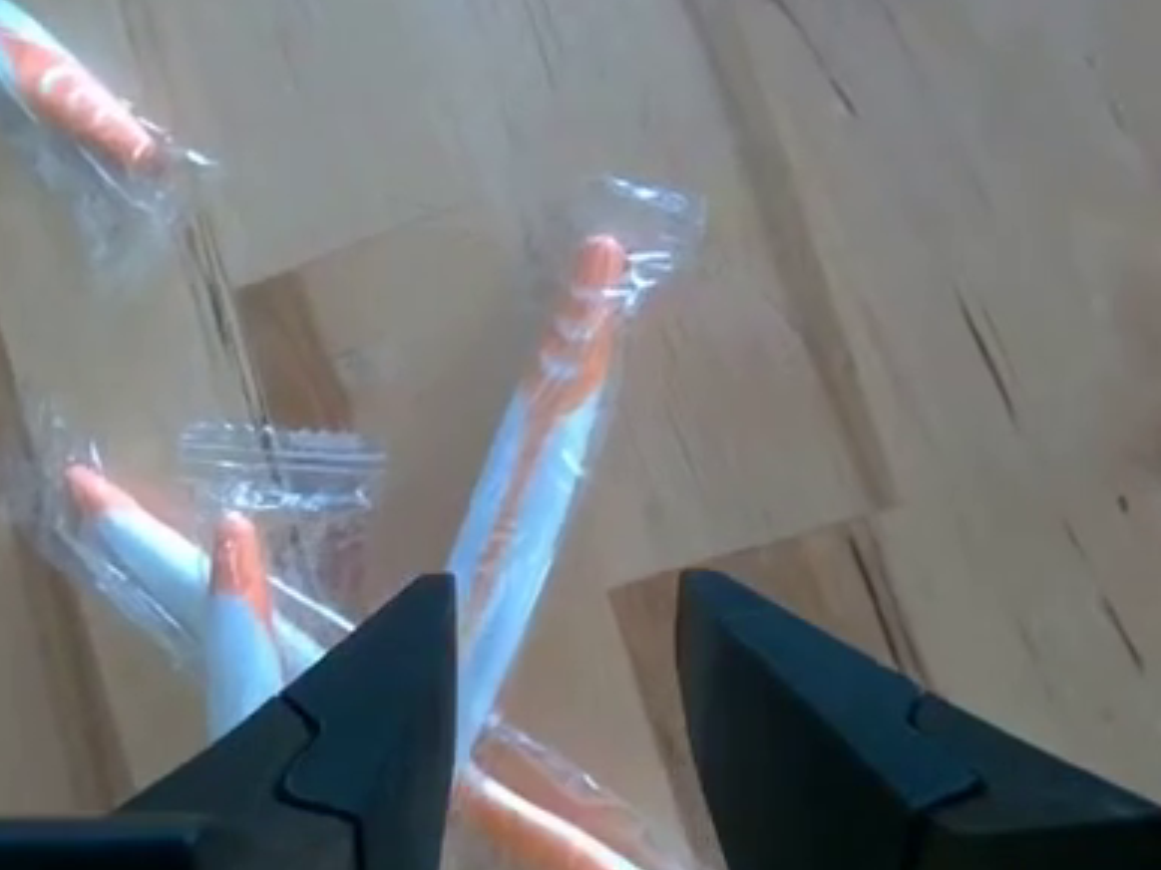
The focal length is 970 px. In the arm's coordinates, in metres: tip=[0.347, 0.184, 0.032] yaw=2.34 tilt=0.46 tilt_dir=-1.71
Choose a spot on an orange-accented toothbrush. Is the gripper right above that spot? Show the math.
Orange-accented toothbrush: at (534, 485)
Where the gripper would land: (631, 562)
Error right in the picture: about -0.014 m
Error up in the picture: about 0.011 m
Picture right, in the arm's axes = (cos(yaw), sin(yaw)) = (cos(2.34), sin(2.34)) = (-0.696, 0.718)
Picture up, in the arm's axes = (-sin(yaw), cos(yaw)) = (-0.718, -0.696)
Move = error right * picture right + error up * picture up = -0.014 * (-0.696, 0.718) + 0.011 * (-0.718, -0.696) = (0.002, -0.018) m
Goal = tip + move = (0.347, 0.184) + (0.002, -0.018) = (0.349, 0.166) m
Length of the move = sqrt(0.002^2 + (-0.018)^2) = 0.018 m
Lined up (within 0.02 m)? 0.018 < 0.02, so yes
